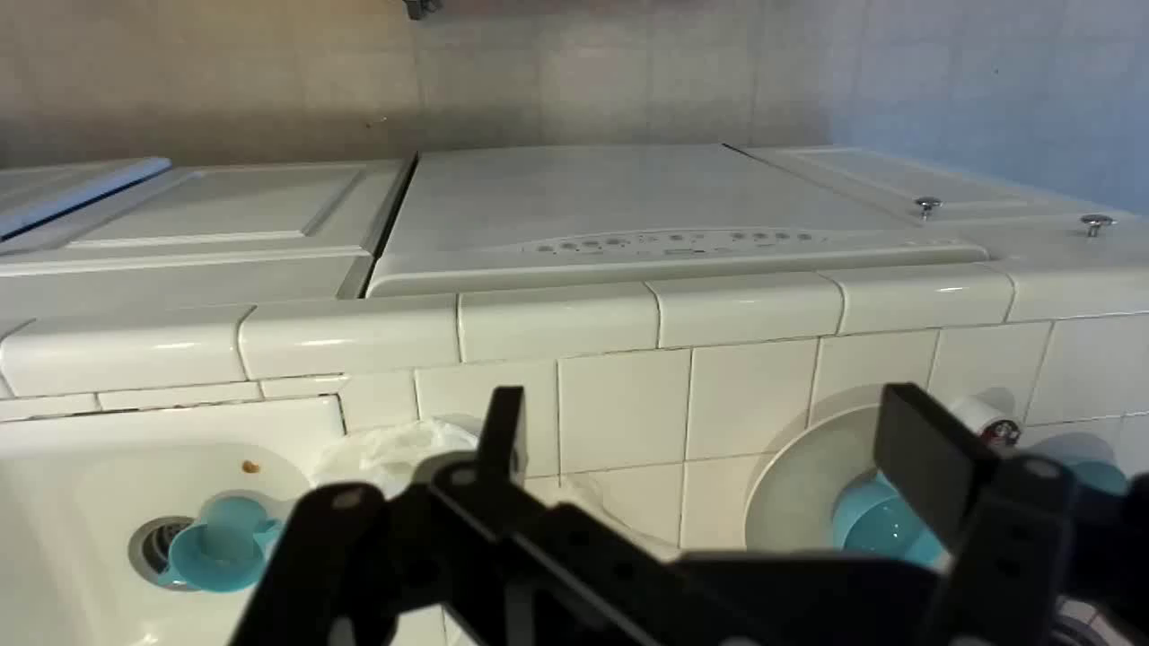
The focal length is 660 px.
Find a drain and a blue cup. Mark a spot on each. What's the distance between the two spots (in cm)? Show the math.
Drain: pixel (149, 544), depth ≈ 54.5 cm
Blue cup: pixel (217, 553), depth ≈ 54.4 cm
Gap across the image ≈ 5.8 cm
Depth gap = 54.5 − 54.4 = 0.1 cm
Distance = √(gap across the image² + depth gap²) = √(5.8² + 0.1²) = 5.8 cm
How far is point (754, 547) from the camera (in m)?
0.61
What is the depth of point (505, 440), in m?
0.13
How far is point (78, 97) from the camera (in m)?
1.10
